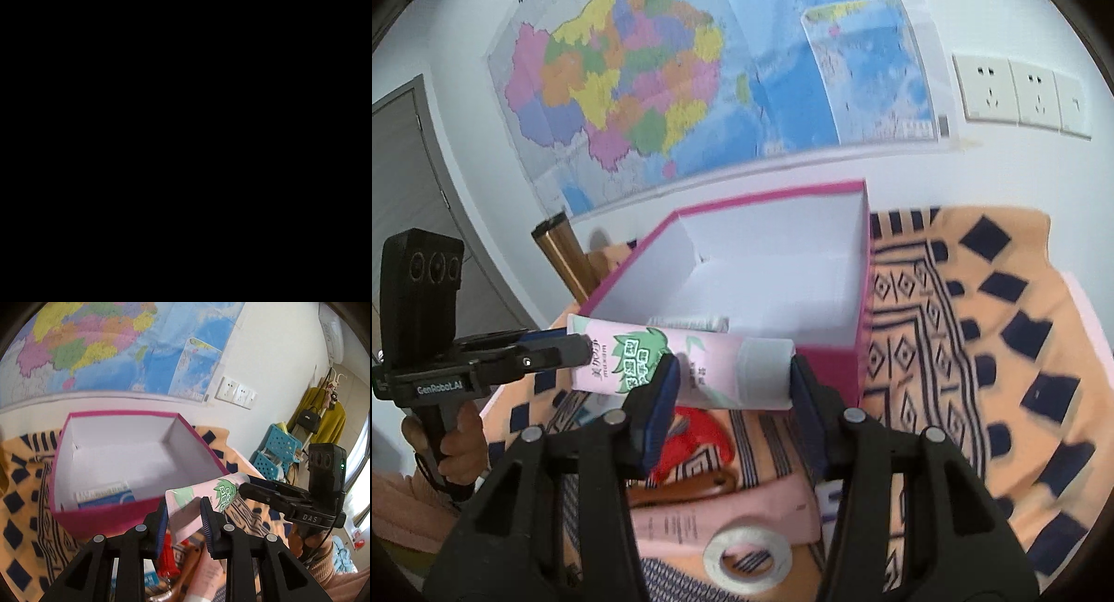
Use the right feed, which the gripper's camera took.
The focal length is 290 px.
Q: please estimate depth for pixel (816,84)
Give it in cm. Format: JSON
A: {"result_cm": 26.9}
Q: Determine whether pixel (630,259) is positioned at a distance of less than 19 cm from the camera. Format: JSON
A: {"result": false}
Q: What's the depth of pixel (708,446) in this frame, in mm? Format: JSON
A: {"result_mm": 237}
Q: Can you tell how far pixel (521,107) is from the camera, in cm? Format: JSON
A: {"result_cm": 42.5}
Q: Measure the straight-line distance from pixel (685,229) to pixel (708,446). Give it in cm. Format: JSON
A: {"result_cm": 33.3}
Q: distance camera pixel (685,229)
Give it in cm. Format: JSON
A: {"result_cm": 45.1}
